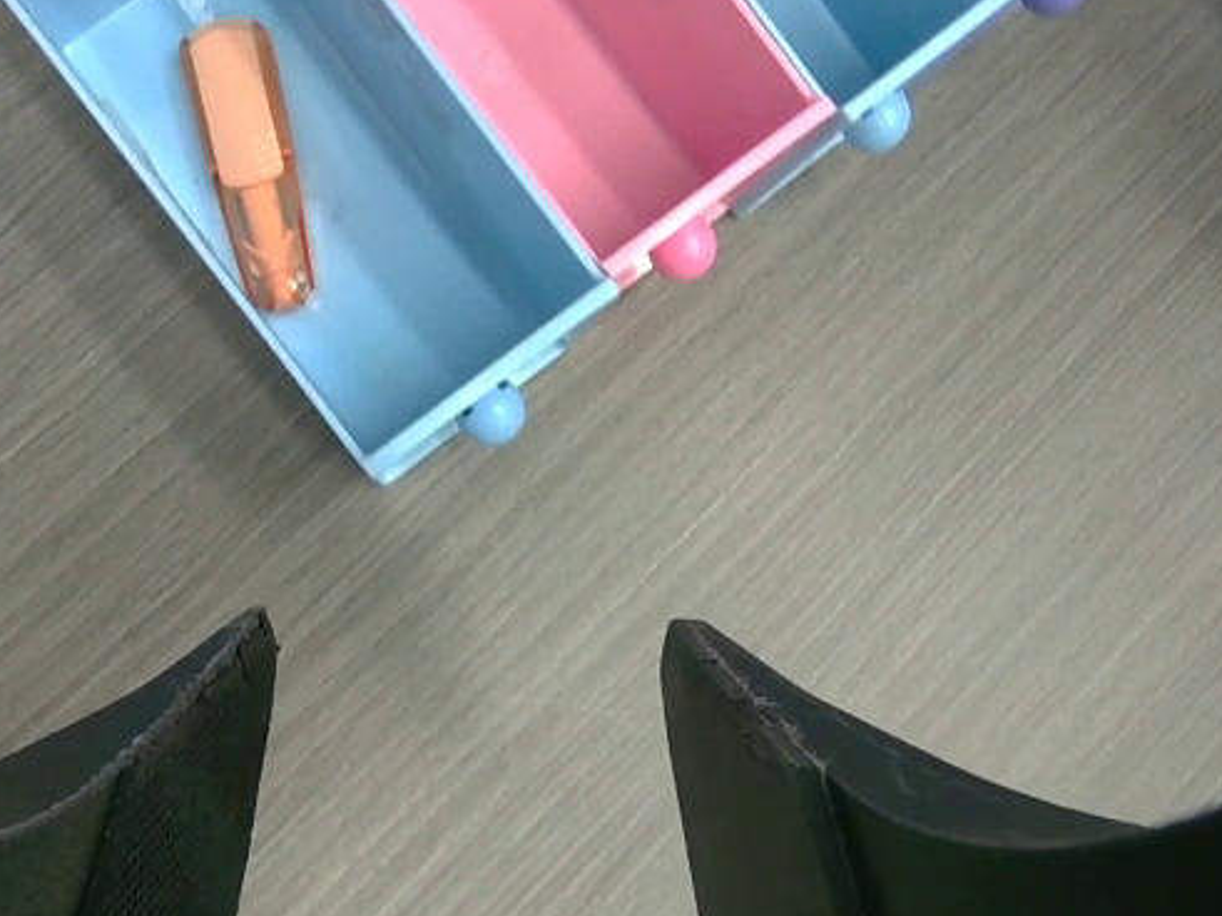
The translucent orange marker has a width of 1.0in.
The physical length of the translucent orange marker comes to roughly 3.3in.
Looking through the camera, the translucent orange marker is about 11.0in away.
